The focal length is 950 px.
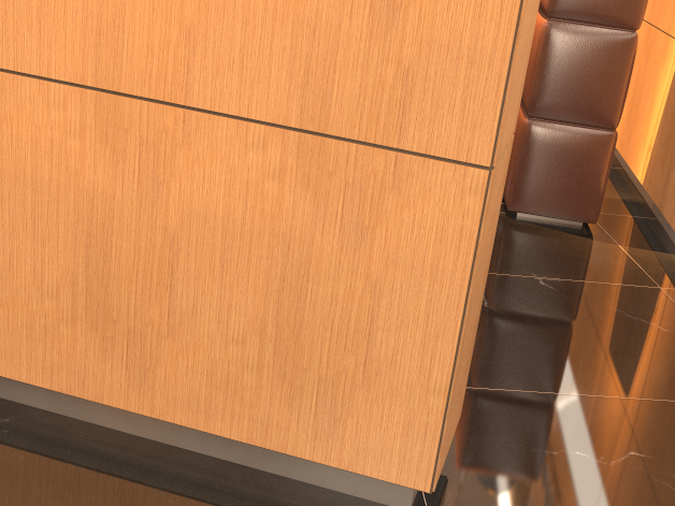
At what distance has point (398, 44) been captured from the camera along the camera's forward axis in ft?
6.60

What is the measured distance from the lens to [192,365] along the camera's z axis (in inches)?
95.3

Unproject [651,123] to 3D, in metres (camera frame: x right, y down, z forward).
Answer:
(1.78, -0.74, 5.30)

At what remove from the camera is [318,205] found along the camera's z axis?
218 cm

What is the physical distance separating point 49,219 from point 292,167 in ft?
2.19

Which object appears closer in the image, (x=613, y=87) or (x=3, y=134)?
(x=3, y=134)

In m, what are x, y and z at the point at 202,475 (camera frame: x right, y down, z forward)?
(-0.34, 0.57, 2.48)

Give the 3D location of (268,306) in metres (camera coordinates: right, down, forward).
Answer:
(-0.17, 0.13, 2.30)

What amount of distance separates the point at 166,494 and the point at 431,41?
4.18 feet

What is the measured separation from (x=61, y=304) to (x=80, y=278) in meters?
0.10

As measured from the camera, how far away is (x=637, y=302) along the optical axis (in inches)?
155

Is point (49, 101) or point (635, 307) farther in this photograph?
point (635, 307)

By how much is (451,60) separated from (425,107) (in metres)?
0.12

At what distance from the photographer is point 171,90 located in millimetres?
2198

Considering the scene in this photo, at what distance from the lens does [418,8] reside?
197cm

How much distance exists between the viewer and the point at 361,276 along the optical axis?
7.25 ft

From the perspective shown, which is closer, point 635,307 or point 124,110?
point 124,110

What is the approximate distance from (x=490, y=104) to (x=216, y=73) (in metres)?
0.62

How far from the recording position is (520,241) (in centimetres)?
448

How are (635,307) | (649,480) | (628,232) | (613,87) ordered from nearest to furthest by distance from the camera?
(649,480), (635,307), (613,87), (628,232)

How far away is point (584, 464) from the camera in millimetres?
2739

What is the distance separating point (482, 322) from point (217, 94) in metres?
1.73

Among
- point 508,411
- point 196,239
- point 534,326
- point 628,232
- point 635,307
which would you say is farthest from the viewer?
point 628,232
